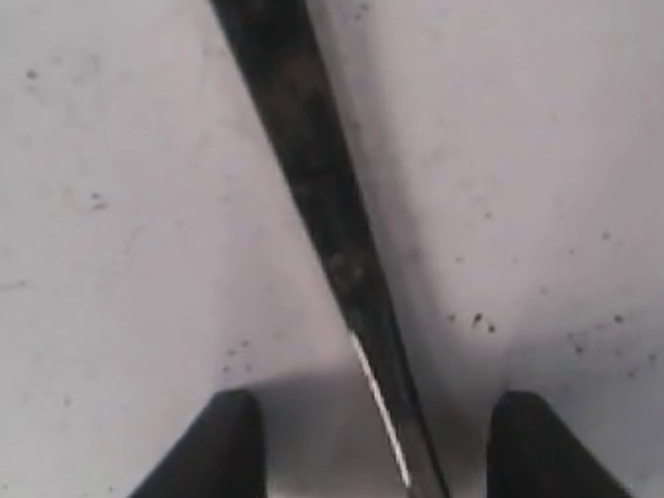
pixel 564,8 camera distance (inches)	4
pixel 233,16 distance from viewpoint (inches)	4
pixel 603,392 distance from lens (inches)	5
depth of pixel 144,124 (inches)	4
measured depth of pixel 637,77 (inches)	4
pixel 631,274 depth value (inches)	4
